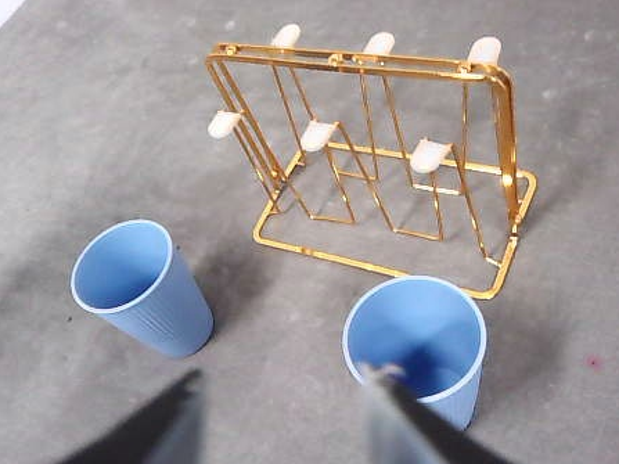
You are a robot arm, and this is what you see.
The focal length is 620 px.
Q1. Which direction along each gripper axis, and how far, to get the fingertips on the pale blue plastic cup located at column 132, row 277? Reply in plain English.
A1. Move 0.136 m to the left, 0.129 m down and 0.378 m forward.

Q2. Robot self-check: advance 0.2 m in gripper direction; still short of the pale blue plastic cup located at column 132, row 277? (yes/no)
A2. yes

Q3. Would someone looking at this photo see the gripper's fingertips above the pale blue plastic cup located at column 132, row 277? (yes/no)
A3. No.

